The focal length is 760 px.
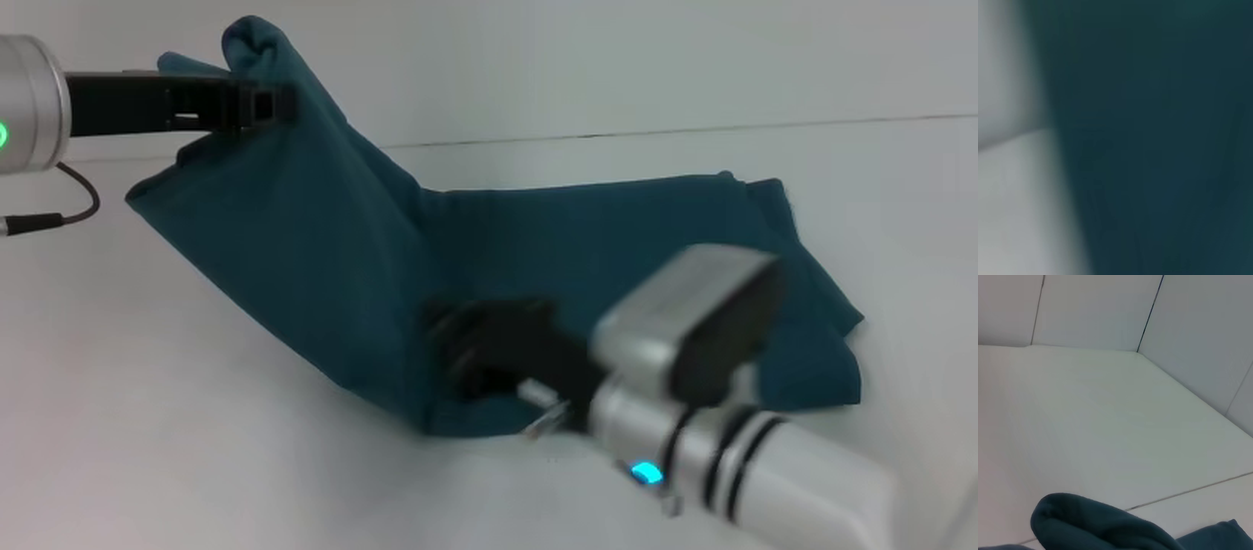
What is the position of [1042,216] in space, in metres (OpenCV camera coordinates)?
(-0.055, 0.059, 0.594)

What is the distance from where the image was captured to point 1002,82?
2.514 feet

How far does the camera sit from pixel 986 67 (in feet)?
2.463

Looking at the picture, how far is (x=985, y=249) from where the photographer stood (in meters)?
0.556

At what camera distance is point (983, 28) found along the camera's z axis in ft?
2.430

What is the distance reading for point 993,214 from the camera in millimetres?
614

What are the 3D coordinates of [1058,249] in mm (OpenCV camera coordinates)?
(-38, 76, 533)

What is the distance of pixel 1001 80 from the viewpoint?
0.765 m

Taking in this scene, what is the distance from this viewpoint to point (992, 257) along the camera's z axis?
0.540 m

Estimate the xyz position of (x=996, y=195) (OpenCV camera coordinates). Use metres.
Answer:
(-0.099, 0.048, 0.654)

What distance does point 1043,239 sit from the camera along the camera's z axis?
0.555 m

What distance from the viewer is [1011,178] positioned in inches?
27.12
